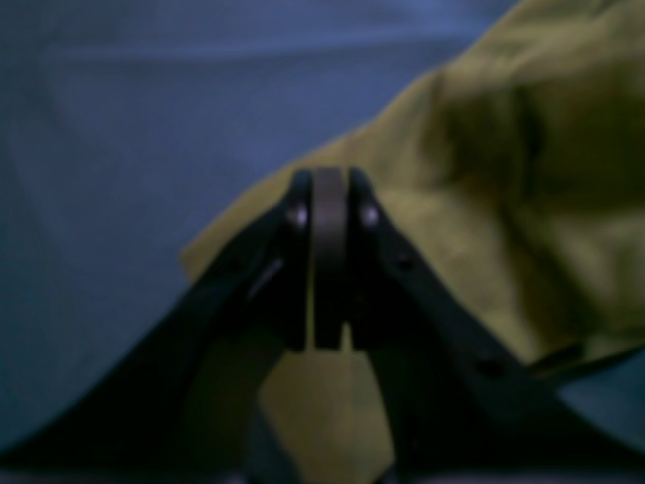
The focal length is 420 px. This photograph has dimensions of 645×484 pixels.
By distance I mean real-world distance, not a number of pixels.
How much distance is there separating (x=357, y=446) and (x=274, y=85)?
190 millimetres

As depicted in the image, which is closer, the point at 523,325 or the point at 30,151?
the point at 523,325

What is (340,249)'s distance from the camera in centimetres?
9.9

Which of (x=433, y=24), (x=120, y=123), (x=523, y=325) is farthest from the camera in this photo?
(x=120, y=123)

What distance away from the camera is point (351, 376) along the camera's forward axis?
0.651ft

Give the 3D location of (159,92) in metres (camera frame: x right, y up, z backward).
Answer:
(-0.098, 0.090, -0.251)

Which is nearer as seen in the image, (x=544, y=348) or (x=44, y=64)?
(x=544, y=348)

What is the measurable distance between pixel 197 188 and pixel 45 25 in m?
0.173

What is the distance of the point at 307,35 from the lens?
0.224m

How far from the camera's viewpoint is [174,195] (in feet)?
0.796

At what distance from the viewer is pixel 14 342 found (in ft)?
0.896

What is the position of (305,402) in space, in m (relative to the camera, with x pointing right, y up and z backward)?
(-0.008, -0.078, -0.205)

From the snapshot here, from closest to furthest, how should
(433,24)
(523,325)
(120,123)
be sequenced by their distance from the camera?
(523,325) → (433,24) → (120,123)

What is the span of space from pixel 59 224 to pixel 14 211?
4.2 cm

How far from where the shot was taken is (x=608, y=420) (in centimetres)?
16.8

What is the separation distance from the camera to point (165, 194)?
24.4 centimetres

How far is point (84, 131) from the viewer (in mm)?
267

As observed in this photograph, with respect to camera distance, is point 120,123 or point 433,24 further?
point 120,123

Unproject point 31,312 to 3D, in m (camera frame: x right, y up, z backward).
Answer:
(-0.187, -0.045, -0.270)

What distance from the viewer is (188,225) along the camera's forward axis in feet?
0.781

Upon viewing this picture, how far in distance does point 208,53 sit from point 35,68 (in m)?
0.136

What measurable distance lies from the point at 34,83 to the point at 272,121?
183 millimetres

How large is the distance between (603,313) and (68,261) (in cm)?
28.6
